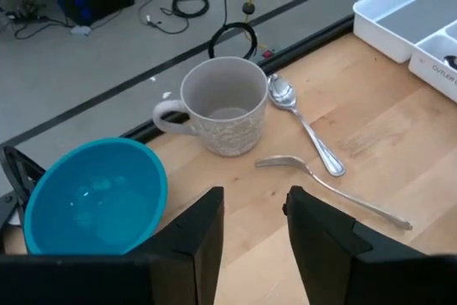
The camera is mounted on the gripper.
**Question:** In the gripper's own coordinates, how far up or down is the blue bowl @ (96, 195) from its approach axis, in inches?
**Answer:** Down 4.3 inches

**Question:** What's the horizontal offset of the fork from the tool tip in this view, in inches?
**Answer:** Right 5.8 inches

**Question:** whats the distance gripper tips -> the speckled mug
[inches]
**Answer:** Approximately 11.9 inches

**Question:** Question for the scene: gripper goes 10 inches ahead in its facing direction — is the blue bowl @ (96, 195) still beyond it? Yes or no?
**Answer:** No

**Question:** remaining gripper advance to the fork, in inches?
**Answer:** Approximately 7.5 inches

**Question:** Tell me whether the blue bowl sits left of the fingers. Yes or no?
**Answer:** Yes

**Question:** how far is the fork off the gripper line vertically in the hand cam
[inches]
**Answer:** Down 4.3 inches

